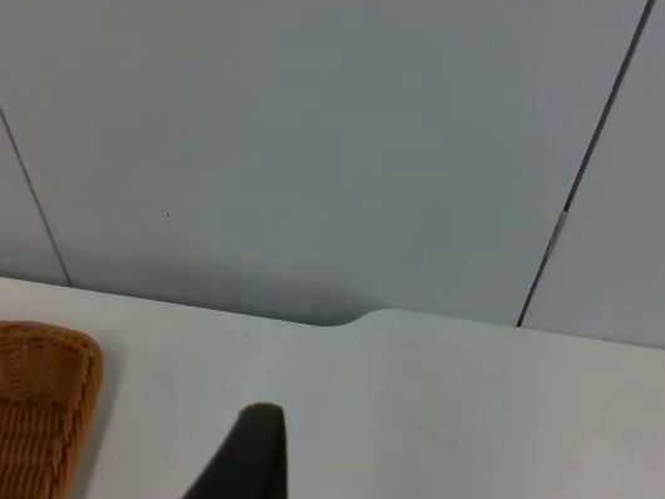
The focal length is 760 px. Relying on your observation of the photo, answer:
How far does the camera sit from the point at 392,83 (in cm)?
45.3

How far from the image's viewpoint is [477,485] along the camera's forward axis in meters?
0.55

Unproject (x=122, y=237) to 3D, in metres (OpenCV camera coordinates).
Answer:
(-0.171, -0.010, 0.620)

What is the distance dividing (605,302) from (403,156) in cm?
20.9

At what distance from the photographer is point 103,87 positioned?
49.2 centimetres

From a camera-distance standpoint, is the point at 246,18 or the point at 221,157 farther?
the point at 221,157

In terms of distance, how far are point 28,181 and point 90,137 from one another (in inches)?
3.39

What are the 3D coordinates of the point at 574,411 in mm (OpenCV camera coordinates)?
(182, 123, 584)

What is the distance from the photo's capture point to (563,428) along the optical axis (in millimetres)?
575

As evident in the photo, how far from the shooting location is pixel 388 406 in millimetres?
581

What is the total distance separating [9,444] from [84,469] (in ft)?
0.19

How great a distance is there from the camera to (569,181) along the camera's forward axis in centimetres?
49.2

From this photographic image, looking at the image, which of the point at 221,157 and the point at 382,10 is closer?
the point at 382,10

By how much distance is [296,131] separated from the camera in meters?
0.49

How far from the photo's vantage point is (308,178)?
529 mm

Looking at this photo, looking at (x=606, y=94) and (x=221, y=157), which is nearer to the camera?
(x=606, y=94)

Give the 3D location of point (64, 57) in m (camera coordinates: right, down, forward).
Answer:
(-0.167, -0.120, 0.478)

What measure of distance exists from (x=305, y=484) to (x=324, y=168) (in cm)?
22.3

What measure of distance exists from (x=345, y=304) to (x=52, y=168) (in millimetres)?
255

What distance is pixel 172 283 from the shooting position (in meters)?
0.66

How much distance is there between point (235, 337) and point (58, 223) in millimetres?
170
